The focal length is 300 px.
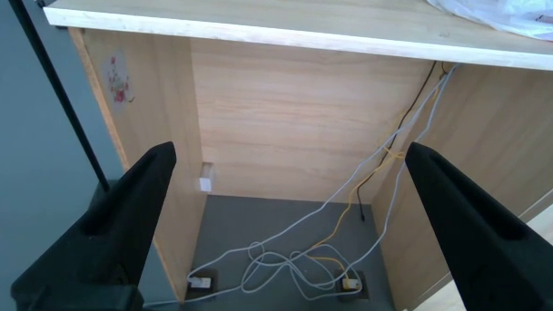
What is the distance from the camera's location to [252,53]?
2.823ft

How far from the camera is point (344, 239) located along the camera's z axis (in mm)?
1211

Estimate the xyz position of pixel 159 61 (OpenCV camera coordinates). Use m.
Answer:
(-0.236, -0.189, 0.613)

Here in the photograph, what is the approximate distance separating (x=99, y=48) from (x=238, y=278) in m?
0.91

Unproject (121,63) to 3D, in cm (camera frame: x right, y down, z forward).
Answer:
(-23.1, -13.7, 45.0)

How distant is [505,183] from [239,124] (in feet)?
2.43

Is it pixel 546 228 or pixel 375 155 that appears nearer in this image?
pixel 546 228

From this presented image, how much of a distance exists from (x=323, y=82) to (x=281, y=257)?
0.66m

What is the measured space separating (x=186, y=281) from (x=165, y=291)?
101 millimetres

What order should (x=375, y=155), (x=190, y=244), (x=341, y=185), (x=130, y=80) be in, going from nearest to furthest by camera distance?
1. (x=130, y=80)
2. (x=190, y=244)
3. (x=375, y=155)
4. (x=341, y=185)

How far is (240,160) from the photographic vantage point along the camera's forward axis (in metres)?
1.16

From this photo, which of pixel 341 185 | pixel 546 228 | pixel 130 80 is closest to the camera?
pixel 130 80

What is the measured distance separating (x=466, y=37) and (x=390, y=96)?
2.014 feet

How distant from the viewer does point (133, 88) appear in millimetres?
500

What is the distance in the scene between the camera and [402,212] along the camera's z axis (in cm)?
106.4

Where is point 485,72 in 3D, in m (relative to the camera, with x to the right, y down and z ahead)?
(0.504, -0.201, 0.750)

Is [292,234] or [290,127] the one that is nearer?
[290,127]

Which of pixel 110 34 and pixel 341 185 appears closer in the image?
pixel 110 34

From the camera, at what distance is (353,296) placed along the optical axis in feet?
3.55

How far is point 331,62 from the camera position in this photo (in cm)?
88.3

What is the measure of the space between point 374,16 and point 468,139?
1.818 ft

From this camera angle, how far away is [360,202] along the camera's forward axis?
4.316 feet

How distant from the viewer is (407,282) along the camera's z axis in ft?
3.29
